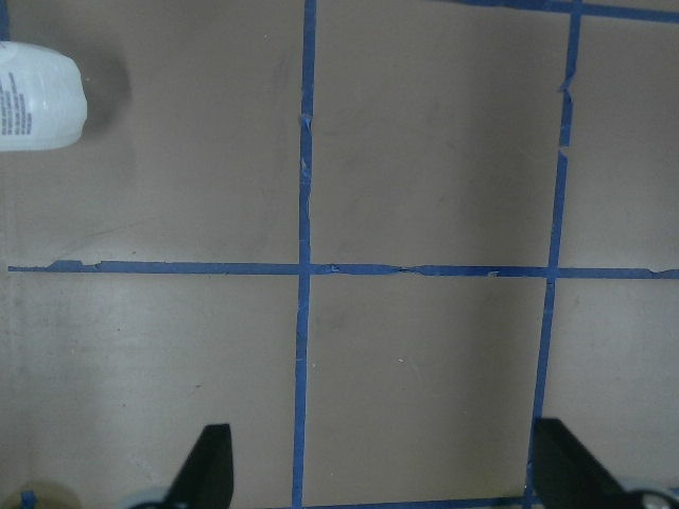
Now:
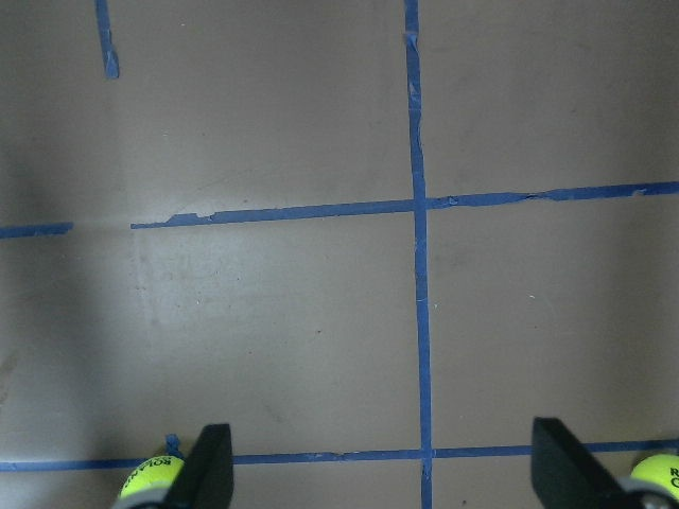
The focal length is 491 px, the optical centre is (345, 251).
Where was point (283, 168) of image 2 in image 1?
[176, 224]
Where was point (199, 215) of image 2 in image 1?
[84, 263]
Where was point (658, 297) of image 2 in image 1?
[508, 366]
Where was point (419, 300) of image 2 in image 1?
[298, 359]
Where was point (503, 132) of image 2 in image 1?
[382, 211]
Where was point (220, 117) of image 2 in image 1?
[116, 170]
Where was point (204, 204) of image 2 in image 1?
[90, 252]
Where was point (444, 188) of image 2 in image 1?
[327, 256]
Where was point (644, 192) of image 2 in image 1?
[497, 274]
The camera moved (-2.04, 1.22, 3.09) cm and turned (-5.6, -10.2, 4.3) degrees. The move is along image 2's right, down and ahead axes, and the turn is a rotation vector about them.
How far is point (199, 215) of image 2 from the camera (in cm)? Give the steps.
Match in image 1: (84, 263)
Lens distortion: small
Corrected for the turn = (84, 263) rotated by (5.6, 10.2, -4.3) degrees = (187, 231)
Parallax in y = 231 − 215 = 16 px
Pixels from centre = 231 − 251 = -20 px
Depth = (focal length × move down − pixels from centre × move ahead) / parallax = (491 × 1.22 − (-20) × 3.09) / 16 = (599.02 − (-61.8)) / 16 = 660.82 / 16 = 41.3 cm
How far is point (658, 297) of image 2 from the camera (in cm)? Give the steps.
Match in image 1: (508, 366)
Lens distortion: small
Corrected for the turn = (508, 366) rotated by (5.6, 10.2, -4.3) degrees = (615, 307)
Parallax in x = 615 − 658 = -43 px
Pixels from centre = 615 − 345 = 270 px
Depth = (focal length × move right − pixels from centre × move ahead) / parallax = (491 × (-2.04) − 270 × 3.09) / (-43) = (-1001.64 − 834.3) / (-43) = -1835.94 / (-43) = 42.7 cm
